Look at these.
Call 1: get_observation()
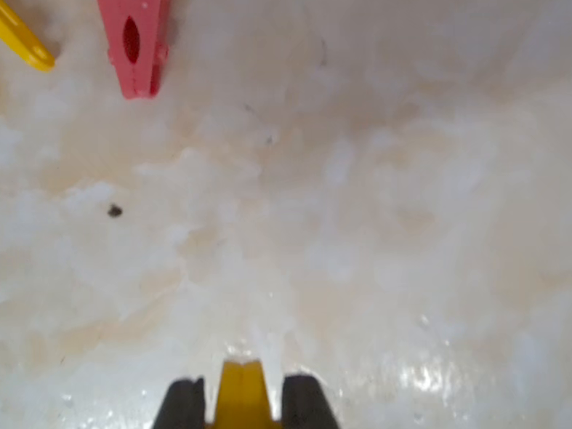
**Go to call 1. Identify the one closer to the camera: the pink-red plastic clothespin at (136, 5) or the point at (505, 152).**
Of the pink-red plastic clothespin at (136, 5) and the point at (505, 152), the camera is closer to the pink-red plastic clothespin at (136, 5).

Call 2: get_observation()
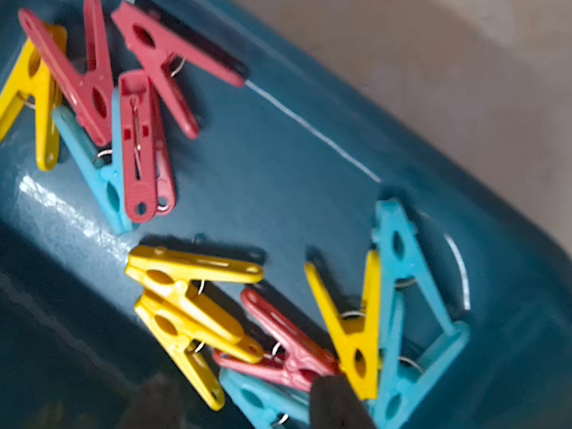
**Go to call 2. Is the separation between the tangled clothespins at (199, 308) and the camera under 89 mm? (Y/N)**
N

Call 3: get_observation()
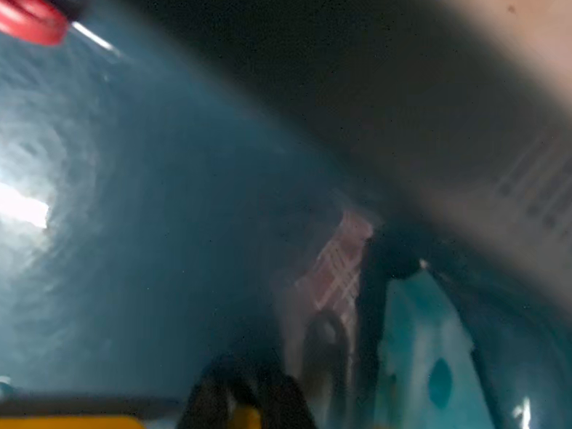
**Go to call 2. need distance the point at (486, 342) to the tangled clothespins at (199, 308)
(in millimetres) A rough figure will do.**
The segment joining the point at (486, 342) and the tangled clothespins at (199, 308) has a length of 115 mm.

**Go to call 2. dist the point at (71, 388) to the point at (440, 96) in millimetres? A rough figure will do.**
The straight-line distance between the point at (71, 388) and the point at (440, 96) is 189 mm.

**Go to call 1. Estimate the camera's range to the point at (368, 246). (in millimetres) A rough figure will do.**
The distance between the lens and the point at (368, 246) is 157 mm.

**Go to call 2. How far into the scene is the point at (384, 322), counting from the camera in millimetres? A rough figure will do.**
The camera sees the point at (384, 322) at a depth of 210 mm.

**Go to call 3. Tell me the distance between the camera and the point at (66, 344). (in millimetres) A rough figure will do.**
The camera is separated from the point at (66, 344) by 91 mm.

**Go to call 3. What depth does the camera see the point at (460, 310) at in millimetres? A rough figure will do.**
Seen from the camera, the point at (460, 310) lies at a depth of 105 mm.

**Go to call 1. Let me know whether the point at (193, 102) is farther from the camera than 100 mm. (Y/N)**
Y

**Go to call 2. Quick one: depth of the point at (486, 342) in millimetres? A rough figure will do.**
The point at (486, 342) lies at roughly 213 mm from the camera.

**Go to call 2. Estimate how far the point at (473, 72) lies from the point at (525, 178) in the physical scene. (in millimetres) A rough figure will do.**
The distance of the point at (525, 178) from the point at (473, 72) is about 46 mm.

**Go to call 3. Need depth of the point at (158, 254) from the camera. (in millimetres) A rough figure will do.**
The range from the camera to the point at (158, 254) is 88 mm.

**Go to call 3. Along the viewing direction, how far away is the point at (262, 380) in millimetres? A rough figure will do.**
The camera depth at the point at (262, 380) is 99 mm.

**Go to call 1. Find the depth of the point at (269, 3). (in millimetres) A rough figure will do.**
From the lens, the point at (269, 3) is about 137 mm away.

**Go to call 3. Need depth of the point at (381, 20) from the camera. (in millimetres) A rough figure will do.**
As far as I can tell, the point at (381, 20) is 82 mm from the camera.

